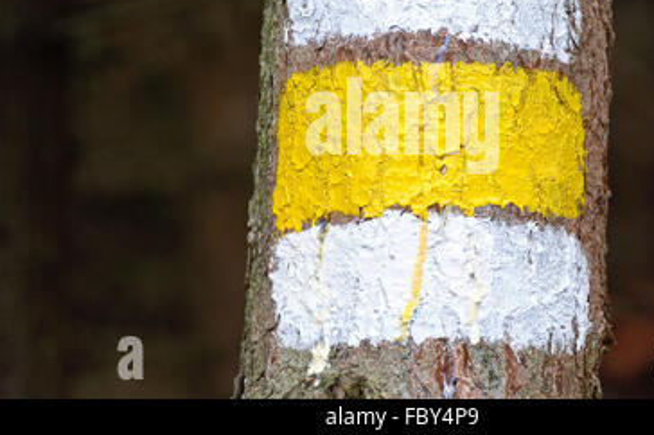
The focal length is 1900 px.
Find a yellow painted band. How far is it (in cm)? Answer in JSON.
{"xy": [428, 141], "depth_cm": 45.3}
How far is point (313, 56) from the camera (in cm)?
47.3
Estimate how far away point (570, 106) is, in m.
0.474
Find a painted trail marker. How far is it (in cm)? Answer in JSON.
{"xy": [432, 141], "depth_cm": 45.3}
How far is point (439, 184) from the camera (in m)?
0.453
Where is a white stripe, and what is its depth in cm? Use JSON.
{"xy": [451, 290], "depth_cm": 45.1}
